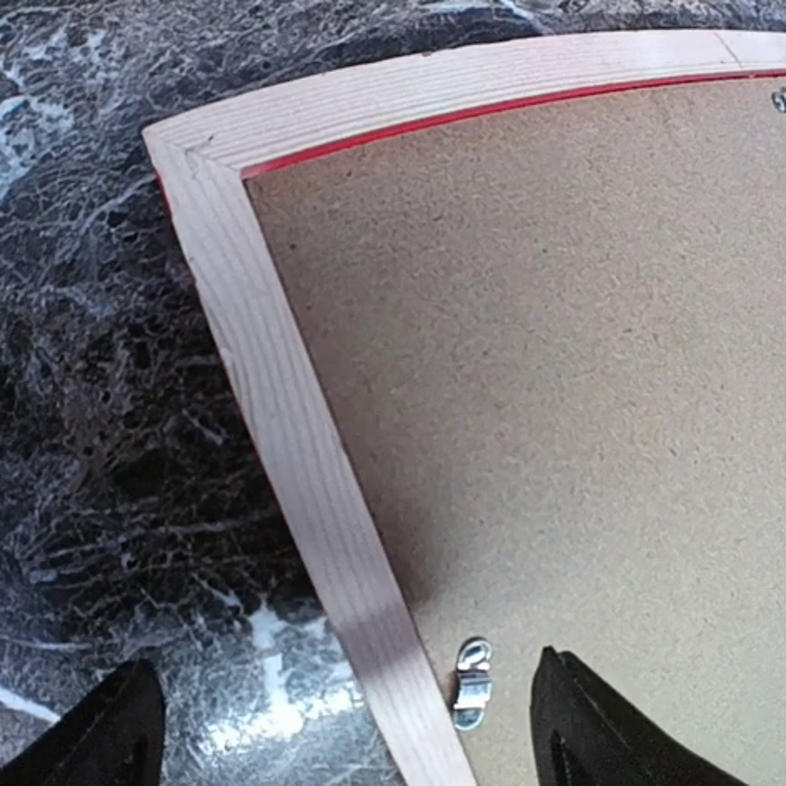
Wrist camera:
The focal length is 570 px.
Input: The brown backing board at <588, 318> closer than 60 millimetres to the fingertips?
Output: No.
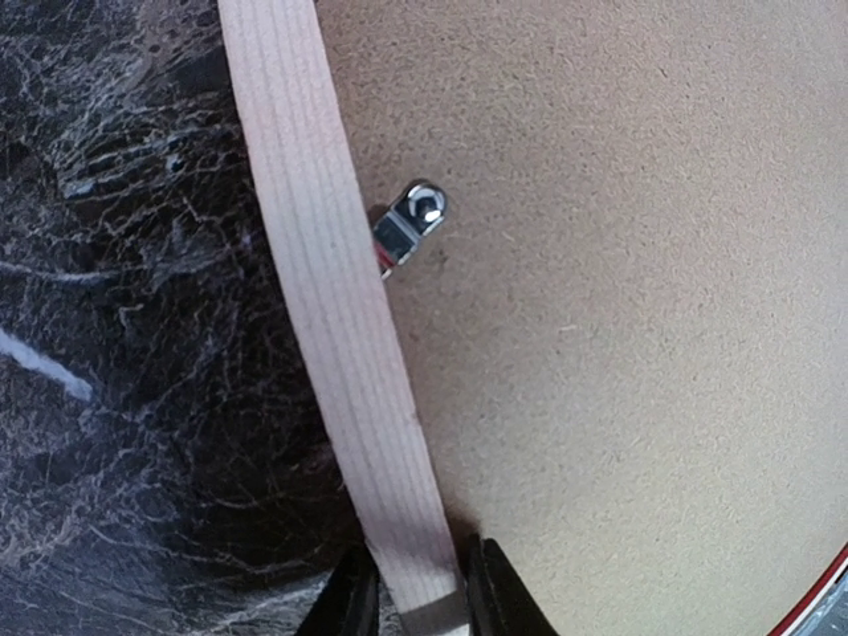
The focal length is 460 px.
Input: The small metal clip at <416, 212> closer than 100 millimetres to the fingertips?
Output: Yes.
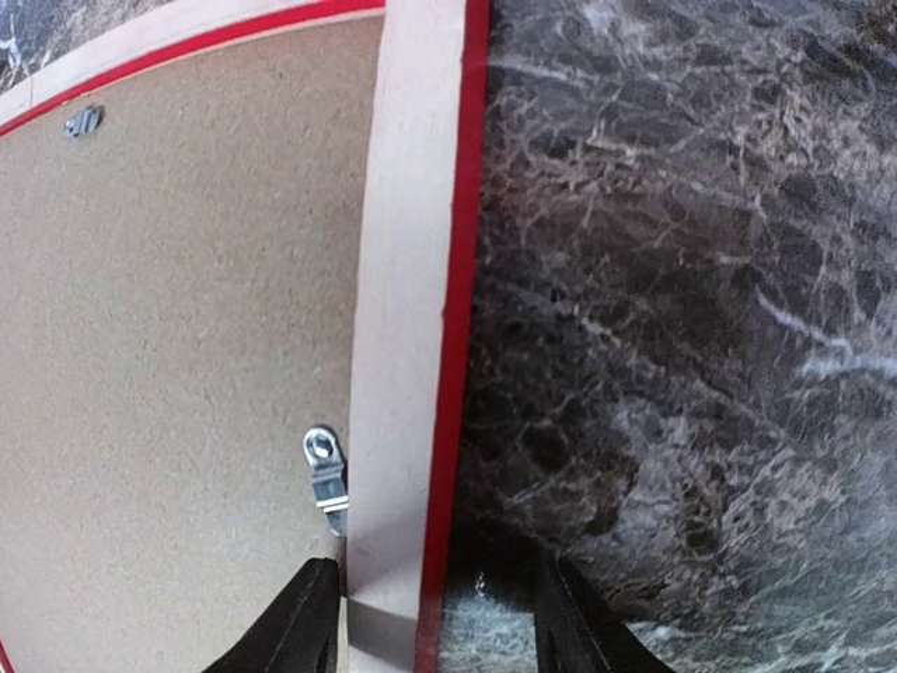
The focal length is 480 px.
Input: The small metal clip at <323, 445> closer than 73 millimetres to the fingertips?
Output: Yes.
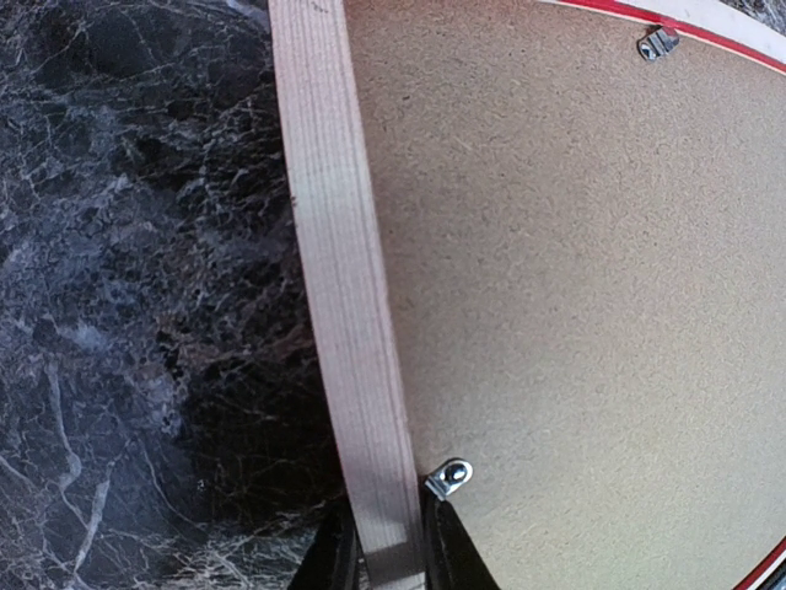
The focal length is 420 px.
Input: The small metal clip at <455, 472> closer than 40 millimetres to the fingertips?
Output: Yes.
